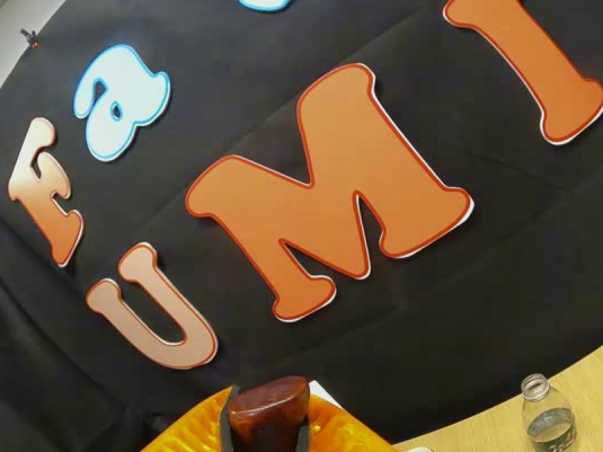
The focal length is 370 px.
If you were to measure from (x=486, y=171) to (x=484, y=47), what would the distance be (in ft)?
0.695

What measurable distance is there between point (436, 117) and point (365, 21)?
0.193m

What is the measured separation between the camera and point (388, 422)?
61.3 centimetres

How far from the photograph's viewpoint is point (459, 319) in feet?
1.743

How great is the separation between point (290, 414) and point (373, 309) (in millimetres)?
487

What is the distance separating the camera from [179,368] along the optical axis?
2.311 feet

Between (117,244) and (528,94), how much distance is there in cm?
78.3

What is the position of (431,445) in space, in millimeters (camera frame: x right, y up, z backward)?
(257, -459, -525)

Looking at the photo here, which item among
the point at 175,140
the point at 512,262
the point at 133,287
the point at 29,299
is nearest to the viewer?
the point at 512,262

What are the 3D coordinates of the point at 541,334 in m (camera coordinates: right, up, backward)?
(0.424, -0.208, -0.500)

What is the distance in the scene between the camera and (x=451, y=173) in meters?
0.482

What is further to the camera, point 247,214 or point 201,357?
point 201,357

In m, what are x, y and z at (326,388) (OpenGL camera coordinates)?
(0.055, -0.349, -0.623)

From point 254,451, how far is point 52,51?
3.017 feet

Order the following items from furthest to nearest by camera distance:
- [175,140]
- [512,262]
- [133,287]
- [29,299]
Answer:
1. [29,299]
2. [133,287]
3. [175,140]
4. [512,262]

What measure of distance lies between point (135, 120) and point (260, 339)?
509mm

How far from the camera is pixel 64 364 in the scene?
74.5 cm

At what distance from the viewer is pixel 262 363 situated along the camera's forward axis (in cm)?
64.2

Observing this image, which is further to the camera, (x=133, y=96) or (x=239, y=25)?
(x=133, y=96)

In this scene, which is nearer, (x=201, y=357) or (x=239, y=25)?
(x=239, y=25)

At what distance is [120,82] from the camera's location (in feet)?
1.861

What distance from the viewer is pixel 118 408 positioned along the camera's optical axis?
0.761 m

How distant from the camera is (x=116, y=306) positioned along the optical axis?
70.1 centimetres
